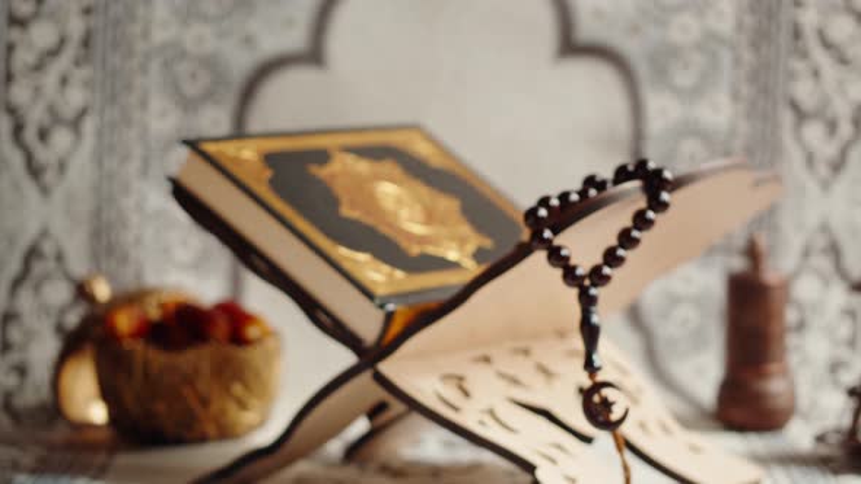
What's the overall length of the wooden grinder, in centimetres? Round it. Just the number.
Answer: 12
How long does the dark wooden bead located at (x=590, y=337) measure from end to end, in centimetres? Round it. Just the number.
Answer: 3
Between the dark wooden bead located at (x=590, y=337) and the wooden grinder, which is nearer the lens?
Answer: dark wooden bead
